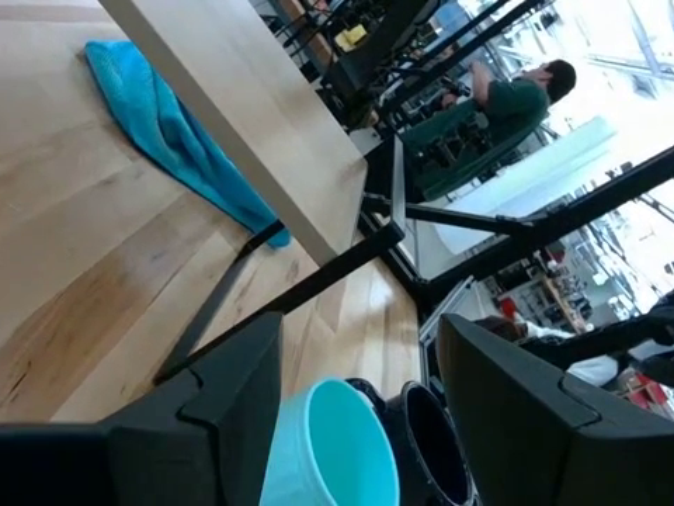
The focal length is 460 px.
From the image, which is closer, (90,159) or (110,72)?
(90,159)

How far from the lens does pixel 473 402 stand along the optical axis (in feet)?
0.276

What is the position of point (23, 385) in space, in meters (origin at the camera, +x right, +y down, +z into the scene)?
(-0.155, 0.066, 0.219)

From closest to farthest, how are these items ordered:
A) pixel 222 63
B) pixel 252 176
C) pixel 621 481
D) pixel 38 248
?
1. pixel 621 481
2. pixel 252 176
3. pixel 222 63
4. pixel 38 248

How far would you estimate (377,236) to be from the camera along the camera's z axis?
220 millimetres

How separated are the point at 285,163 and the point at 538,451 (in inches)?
7.85

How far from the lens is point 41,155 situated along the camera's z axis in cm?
30.4

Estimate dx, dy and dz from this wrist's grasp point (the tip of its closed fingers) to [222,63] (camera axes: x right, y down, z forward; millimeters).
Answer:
(-69, -121, 133)

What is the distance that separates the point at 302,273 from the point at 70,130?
27.8cm

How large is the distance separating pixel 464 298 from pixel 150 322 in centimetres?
62.2

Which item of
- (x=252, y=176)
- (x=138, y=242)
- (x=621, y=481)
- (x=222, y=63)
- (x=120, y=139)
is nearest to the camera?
(x=621, y=481)

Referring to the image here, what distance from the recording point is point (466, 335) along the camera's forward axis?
0.295ft

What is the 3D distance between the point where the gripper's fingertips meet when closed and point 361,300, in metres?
0.529

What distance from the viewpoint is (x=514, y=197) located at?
12.491 feet

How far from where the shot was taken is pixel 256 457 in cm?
8.3

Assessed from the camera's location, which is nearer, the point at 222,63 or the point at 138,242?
the point at 222,63

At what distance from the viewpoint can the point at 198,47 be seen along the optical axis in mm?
228

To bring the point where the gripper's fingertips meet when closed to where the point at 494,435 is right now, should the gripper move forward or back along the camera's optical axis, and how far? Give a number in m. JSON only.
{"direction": "back", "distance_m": 0.033}

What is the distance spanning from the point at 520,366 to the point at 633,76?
4.656 m

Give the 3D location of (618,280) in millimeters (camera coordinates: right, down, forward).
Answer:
(2267, 221, 3682)

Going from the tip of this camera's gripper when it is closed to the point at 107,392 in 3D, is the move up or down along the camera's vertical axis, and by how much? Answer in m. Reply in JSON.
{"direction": "down", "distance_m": 0.060}

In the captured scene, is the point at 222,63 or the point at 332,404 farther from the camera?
the point at 332,404

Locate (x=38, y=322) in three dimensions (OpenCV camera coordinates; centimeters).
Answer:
(-16.3, 3.8, 24.2)

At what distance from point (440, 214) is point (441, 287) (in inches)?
5.65

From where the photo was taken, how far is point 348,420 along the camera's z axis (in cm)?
29.5

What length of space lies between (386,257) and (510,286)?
3.254 meters

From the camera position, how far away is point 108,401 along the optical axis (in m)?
0.253
